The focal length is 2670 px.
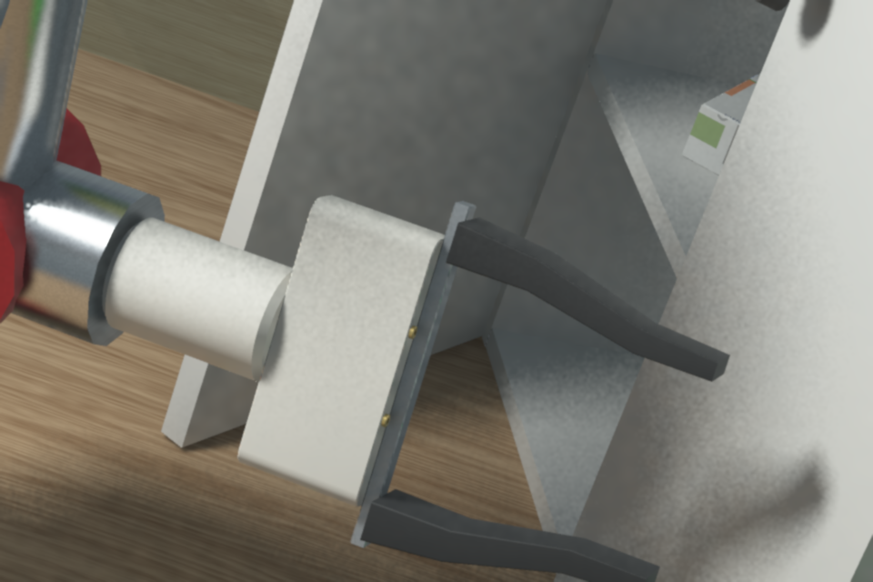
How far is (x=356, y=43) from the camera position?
1171mm

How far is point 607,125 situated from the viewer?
4.457 ft

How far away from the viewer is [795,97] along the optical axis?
1050 millimetres

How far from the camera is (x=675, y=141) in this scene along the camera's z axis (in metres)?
1.273

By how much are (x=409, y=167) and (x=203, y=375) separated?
14.2 cm

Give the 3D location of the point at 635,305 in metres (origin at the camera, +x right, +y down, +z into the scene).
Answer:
(0.106, 0.007, 1.419)

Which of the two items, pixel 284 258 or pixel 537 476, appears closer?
pixel 284 258

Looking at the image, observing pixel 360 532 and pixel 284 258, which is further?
pixel 284 258

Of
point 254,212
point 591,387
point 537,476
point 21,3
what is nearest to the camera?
point 21,3

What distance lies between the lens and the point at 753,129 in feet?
3.557

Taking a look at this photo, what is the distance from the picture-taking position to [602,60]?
1.331 meters

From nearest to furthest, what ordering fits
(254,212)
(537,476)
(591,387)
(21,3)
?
1. (21,3)
2. (254,212)
3. (537,476)
4. (591,387)

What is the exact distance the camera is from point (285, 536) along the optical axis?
3.977 ft

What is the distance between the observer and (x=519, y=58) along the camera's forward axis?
1.290 metres

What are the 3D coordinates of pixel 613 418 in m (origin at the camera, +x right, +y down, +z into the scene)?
(0.091, 0.066, 1.370)

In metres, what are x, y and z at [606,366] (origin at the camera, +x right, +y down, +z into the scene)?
(0.090, 0.040, 1.416)

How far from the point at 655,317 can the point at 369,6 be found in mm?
331

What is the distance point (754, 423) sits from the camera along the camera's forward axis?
103.1 centimetres

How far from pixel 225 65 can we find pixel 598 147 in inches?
95.34

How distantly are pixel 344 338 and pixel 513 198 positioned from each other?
411 mm

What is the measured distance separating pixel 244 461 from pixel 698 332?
0.722 ft

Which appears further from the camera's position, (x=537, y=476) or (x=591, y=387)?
(x=591, y=387)

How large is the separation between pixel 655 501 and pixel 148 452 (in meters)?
0.257
